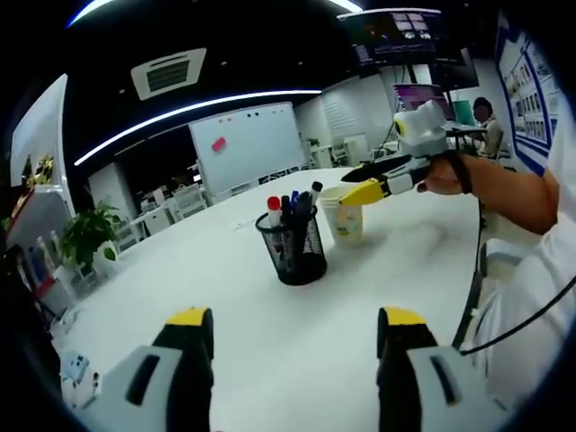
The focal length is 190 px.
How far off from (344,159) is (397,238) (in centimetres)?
500.0

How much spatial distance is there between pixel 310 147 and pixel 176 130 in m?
3.918

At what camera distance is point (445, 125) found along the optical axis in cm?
18.2

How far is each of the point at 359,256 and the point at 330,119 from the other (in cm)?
600.5

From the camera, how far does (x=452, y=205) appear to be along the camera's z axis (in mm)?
324

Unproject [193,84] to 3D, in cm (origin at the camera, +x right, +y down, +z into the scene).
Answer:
(-180.4, -240.0, 237.4)

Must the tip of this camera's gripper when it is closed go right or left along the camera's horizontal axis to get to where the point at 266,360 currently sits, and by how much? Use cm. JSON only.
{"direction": "left", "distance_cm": 2.8}

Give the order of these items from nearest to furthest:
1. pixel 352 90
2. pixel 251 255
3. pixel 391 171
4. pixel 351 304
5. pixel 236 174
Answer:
pixel 351 304
pixel 391 171
pixel 251 255
pixel 236 174
pixel 352 90

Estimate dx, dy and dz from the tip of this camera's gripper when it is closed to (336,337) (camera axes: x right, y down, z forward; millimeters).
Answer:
(46, 75, 46)

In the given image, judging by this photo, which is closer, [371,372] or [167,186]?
[371,372]

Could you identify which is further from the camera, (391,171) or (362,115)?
(362,115)

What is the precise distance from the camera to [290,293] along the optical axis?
25.7 centimetres

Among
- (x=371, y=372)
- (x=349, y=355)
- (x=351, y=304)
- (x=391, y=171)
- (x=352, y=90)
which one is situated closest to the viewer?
(x=371, y=372)

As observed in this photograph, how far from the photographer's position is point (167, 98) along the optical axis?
2366 mm

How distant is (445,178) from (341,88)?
594.4 cm

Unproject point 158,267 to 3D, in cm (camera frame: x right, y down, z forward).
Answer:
(-41.5, 14.7, 45.5)

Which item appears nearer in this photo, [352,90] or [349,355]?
[349,355]

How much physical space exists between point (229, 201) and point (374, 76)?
5.225m

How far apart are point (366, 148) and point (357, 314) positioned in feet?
16.746

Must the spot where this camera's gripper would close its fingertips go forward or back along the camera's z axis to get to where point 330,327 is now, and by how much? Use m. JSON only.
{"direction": "forward", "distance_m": 0.062}

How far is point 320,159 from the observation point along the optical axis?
14.016ft

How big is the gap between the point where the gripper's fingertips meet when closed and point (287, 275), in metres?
0.146

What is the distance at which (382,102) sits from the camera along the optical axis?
12.885ft

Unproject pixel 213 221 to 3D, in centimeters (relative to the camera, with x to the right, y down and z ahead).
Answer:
(-33.8, 1.1, 73.5)

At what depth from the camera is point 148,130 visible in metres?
3.381

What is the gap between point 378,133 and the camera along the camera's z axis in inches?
171.90

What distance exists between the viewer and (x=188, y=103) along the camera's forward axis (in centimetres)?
295.6
